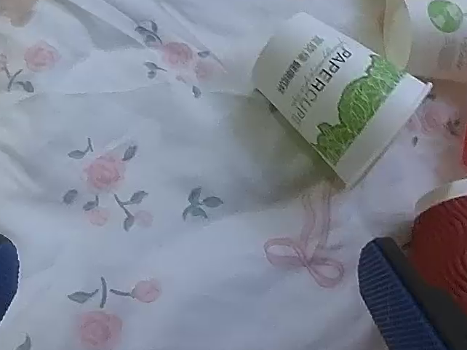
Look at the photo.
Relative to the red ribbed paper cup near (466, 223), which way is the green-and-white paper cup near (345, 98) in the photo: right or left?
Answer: left
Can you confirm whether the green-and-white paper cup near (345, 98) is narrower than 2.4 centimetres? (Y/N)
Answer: N
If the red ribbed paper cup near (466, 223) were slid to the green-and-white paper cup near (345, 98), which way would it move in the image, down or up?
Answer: up
